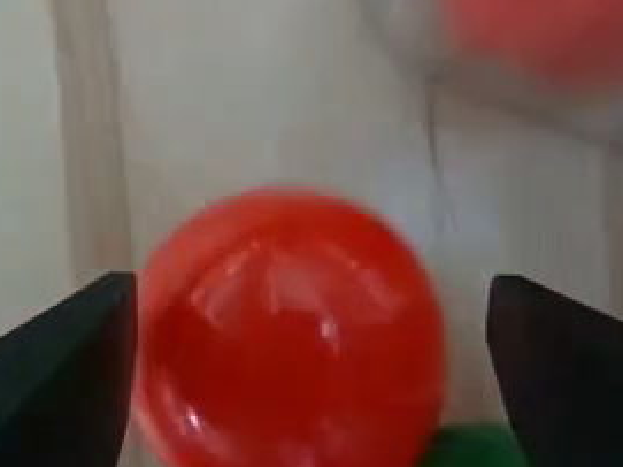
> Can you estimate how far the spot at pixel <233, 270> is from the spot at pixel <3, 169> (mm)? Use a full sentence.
The spot at pixel <233, 270> lies at a distance from the spot at pixel <3, 169> of about 66 millimetres.
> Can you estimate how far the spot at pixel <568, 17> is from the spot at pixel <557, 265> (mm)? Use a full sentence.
The spot at pixel <568, 17> lies at a distance from the spot at pixel <557, 265> of about 62 millimetres.
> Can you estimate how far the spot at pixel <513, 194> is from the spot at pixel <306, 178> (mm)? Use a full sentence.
The spot at pixel <513, 194> lies at a distance from the spot at pixel <306, 178> of about 43 millimetres.
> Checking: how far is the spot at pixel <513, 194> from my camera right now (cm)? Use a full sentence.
From the viewpoint of this photo, the spot at pixel <513, 194> is 15.7 centimetres away.
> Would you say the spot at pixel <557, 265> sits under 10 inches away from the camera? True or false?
true
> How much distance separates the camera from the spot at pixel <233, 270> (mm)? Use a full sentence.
The spot at pixel <233, 270> appears at a camera distance of 113 millimetres.
